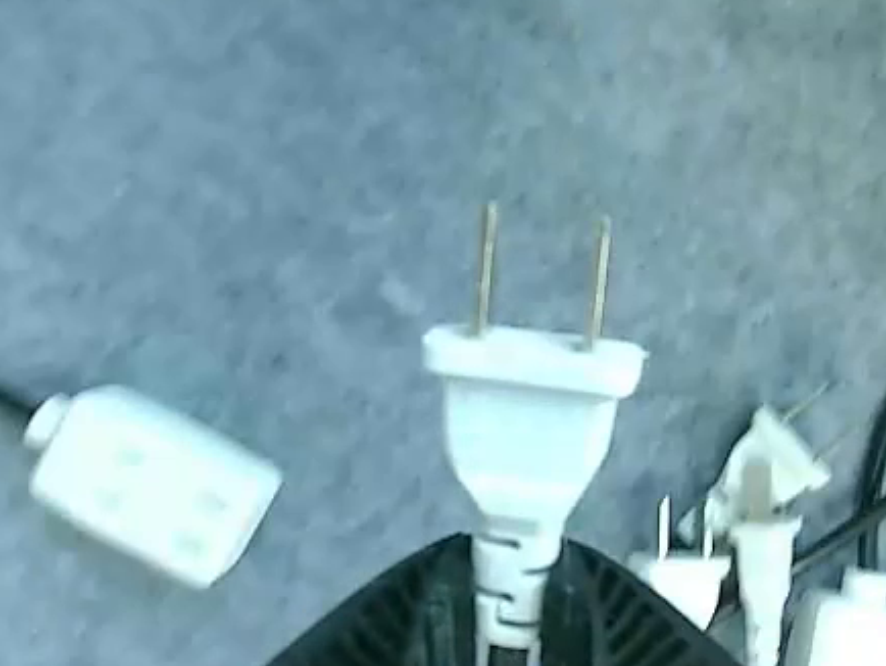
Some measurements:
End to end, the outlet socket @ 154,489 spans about 6.2 centimetres.
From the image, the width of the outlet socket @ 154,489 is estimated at 3.7 centimetres.
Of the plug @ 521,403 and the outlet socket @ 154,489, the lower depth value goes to the plug.
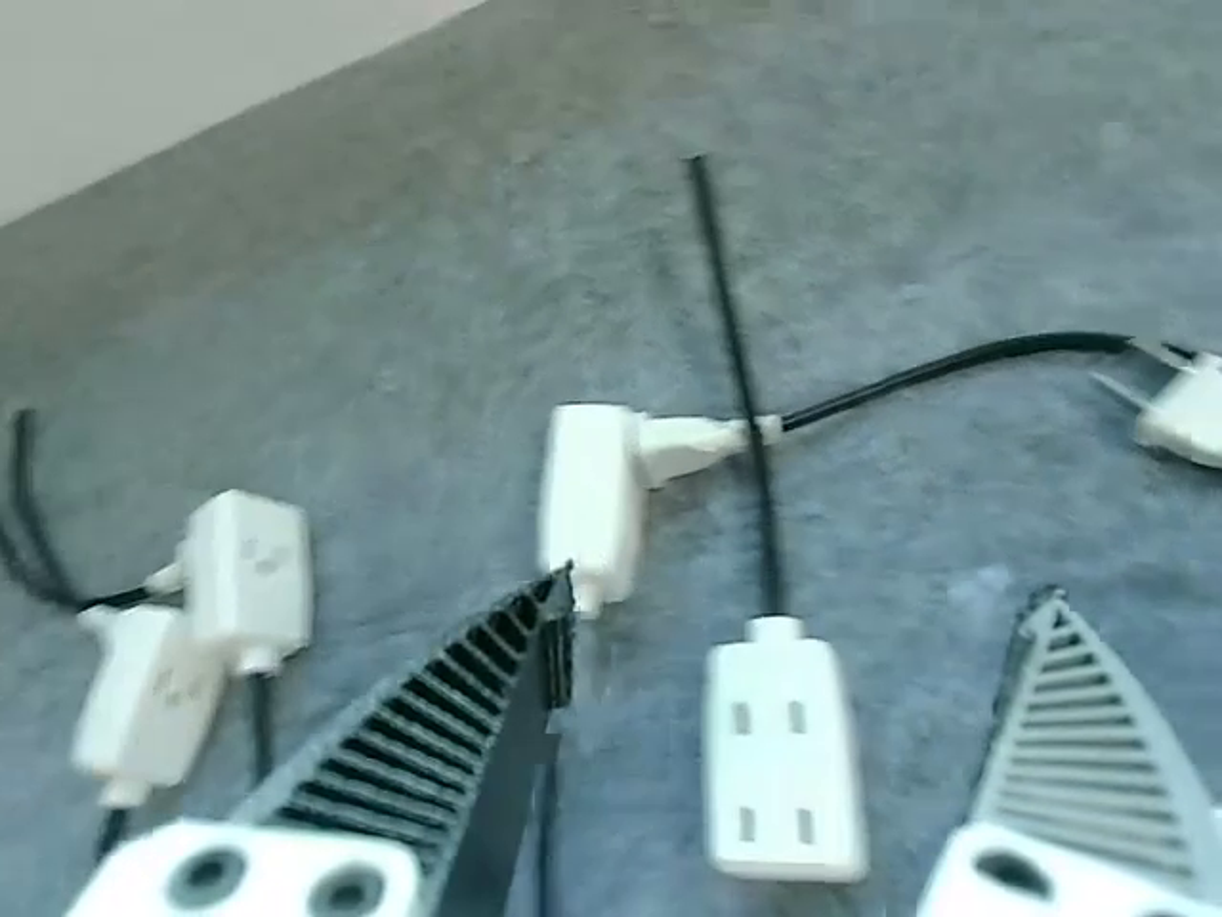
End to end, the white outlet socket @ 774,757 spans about 6.2 centimetres.
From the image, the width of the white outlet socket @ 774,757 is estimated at 3.5 centimetres.
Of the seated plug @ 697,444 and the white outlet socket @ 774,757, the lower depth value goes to the white outlet socket.
